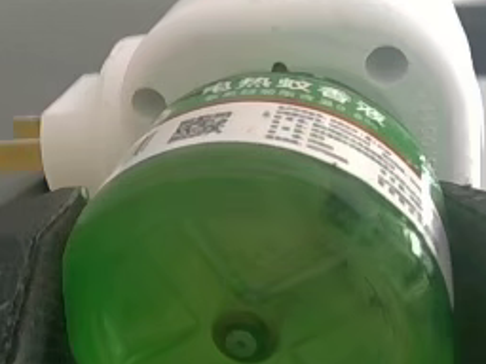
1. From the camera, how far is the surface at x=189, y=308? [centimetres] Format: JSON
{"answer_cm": 8.4}
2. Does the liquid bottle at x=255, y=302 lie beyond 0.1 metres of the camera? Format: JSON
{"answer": false}
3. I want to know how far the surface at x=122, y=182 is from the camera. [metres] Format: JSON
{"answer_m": 0.080}
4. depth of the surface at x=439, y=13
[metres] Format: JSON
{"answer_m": 0.120}
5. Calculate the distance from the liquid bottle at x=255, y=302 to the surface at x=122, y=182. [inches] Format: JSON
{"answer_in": 0.8}
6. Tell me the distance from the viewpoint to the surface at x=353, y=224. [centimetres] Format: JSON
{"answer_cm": 7.8}
